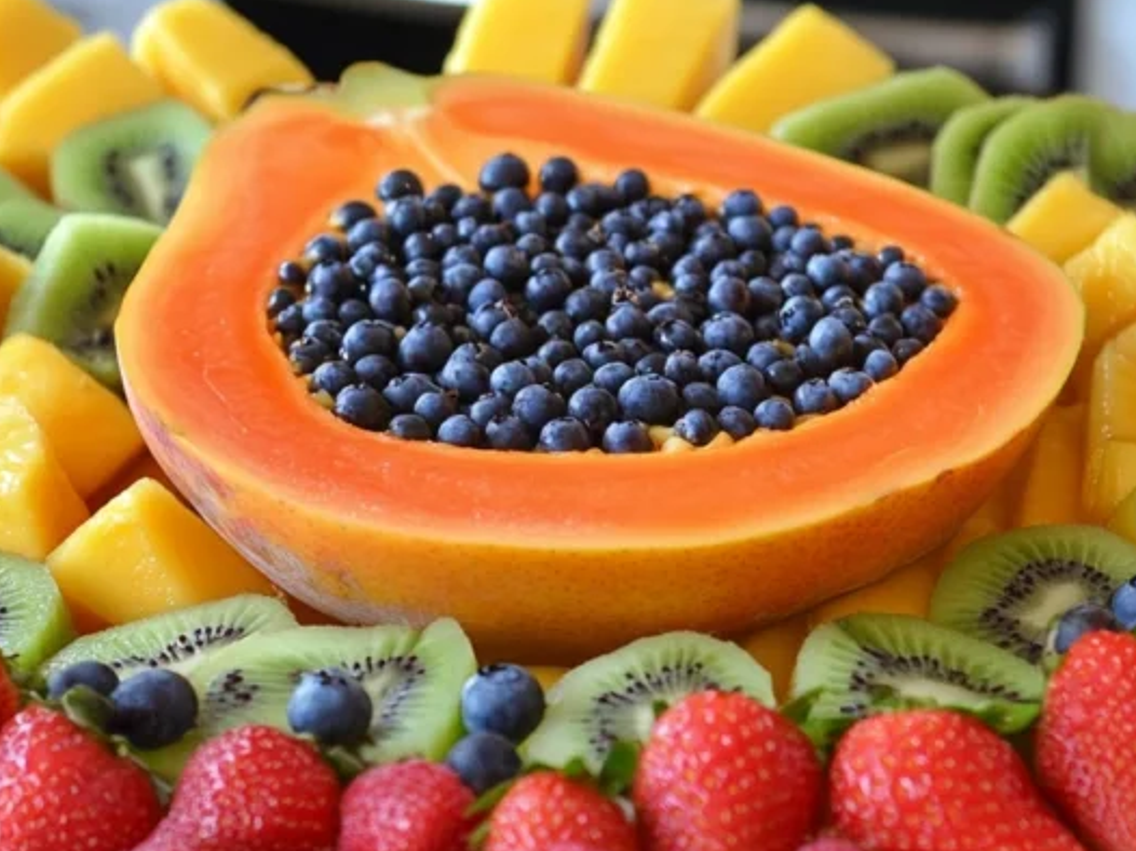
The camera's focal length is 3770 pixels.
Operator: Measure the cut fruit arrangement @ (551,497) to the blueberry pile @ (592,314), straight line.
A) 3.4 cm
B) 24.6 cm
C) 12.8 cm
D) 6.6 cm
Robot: D)
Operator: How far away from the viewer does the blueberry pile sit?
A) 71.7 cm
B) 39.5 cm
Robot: A)
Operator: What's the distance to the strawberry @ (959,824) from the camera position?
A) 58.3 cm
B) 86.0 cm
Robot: A)
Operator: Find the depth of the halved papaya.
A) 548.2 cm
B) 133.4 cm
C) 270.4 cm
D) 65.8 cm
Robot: D)
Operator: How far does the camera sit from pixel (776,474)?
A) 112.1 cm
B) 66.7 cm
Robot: B)
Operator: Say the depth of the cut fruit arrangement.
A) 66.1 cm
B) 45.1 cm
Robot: A)
